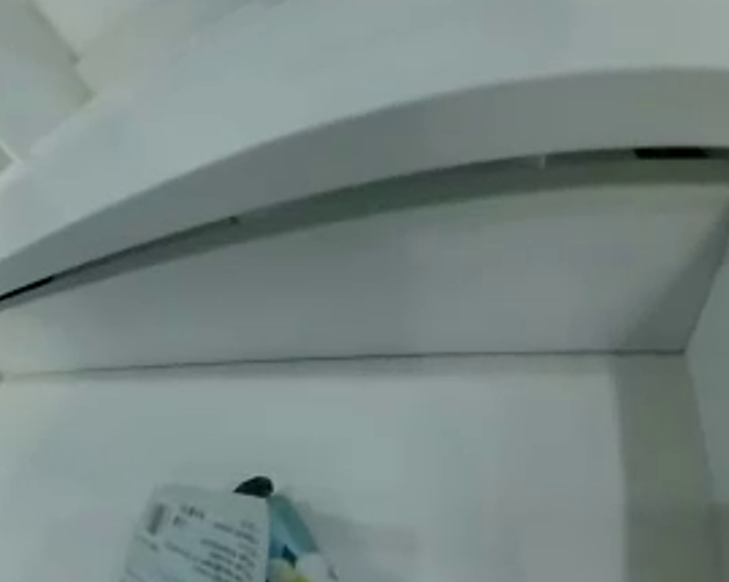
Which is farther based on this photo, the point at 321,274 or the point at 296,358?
the point at 296,358

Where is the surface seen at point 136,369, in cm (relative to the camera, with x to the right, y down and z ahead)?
(-15.5, 5.0, 24.9)

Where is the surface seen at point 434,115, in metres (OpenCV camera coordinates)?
(0.015, -0.034, 0.084)

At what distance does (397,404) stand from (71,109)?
0.750 metres

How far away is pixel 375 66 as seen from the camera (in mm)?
108

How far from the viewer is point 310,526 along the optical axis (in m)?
0.146

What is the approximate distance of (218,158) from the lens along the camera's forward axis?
94mm

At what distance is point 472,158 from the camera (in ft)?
0.292

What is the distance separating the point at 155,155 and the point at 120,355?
0.578 ft

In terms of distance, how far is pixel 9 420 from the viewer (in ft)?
0.823

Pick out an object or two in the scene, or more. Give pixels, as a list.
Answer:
- makeup packet (220,540)

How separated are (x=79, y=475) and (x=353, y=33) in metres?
0.269

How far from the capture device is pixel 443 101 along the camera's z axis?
0.082 meters

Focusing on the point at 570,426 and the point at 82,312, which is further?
the point at 82,312

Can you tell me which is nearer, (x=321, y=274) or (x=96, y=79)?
(x=321, y=274)

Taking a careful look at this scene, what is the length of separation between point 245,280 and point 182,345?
7.7 centimetres

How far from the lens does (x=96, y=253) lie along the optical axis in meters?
0.116

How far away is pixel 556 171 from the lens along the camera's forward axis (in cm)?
12.2
